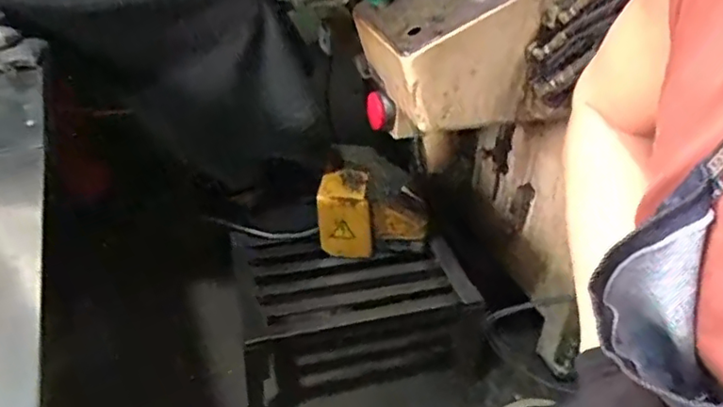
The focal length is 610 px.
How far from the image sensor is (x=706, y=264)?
28.0 centimetres

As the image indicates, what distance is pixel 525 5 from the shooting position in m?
0.843

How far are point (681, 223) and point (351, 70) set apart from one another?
1.321 meters

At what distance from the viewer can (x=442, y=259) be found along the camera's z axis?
50.15 inches

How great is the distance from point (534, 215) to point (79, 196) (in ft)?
2.904

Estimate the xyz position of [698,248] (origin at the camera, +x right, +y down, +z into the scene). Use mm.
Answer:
(153, 20, 277)

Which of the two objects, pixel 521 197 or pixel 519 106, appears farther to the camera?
pixel 521 197

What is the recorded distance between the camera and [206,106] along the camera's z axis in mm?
1253

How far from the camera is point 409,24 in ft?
2.932

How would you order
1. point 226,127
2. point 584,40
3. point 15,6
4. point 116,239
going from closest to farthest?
point 584,40 < point 15,6 < point 116,239 < point 226,127

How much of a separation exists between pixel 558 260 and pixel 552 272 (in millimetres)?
57

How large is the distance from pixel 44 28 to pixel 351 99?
811 mm

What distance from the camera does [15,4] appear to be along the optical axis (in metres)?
0.872

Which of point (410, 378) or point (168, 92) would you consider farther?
point (410, 378)

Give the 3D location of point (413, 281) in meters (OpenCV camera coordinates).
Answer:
(0.106, 0.160, 1.252)

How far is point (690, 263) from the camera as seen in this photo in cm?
28.0

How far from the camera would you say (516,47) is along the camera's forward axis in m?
0.877

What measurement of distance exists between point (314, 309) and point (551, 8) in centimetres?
67.4

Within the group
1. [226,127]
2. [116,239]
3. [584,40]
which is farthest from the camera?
[226,127]

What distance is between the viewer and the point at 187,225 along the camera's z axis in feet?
4.150

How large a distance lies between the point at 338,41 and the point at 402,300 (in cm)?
63.5

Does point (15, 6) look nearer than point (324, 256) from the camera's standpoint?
Yes

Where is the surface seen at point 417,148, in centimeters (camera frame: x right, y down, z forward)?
(11.9, -11.7, 130.7)
